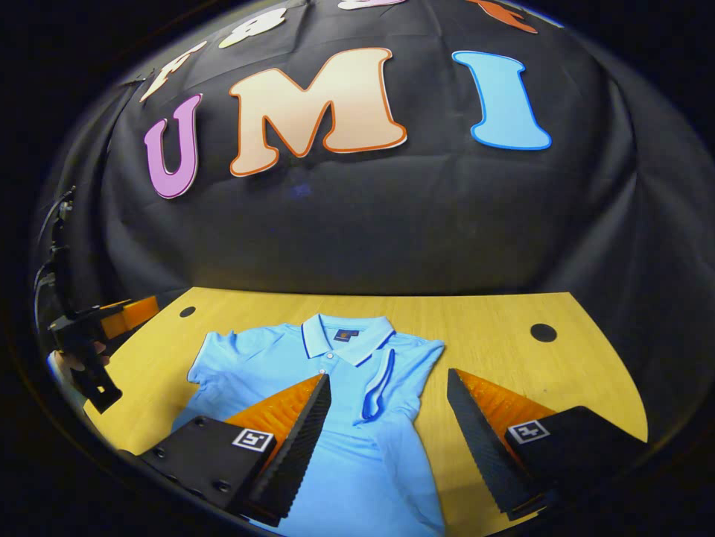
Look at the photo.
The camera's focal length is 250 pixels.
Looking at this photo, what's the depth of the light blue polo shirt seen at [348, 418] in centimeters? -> 24.4cm
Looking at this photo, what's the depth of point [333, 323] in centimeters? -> 42.7cm
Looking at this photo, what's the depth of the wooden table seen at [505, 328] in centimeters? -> 34.5cm
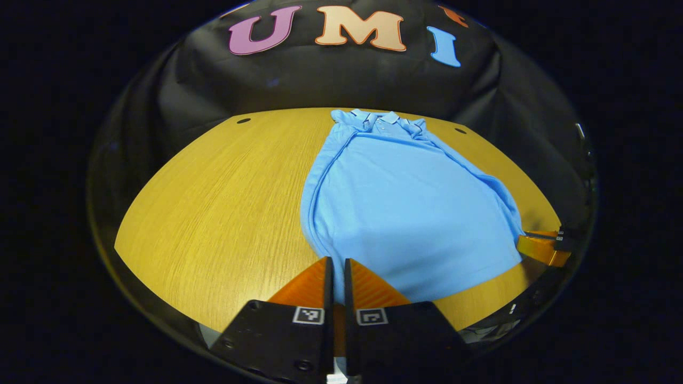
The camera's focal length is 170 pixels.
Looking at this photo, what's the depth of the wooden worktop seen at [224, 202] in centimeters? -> 19.2cm
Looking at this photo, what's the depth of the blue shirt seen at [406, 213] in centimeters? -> 18.9cm
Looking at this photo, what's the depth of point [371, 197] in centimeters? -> 20.7cm
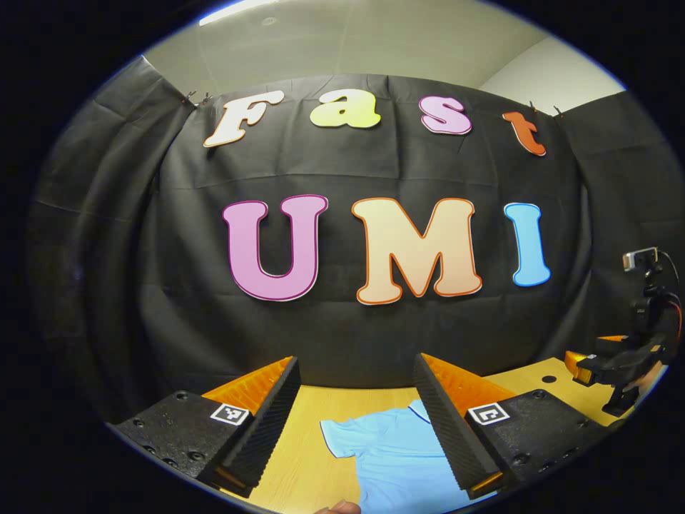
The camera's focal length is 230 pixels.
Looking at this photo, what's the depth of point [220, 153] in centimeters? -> 67.0cm
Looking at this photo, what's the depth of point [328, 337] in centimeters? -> 55.7cm
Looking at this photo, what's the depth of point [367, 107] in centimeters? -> 65.4cm
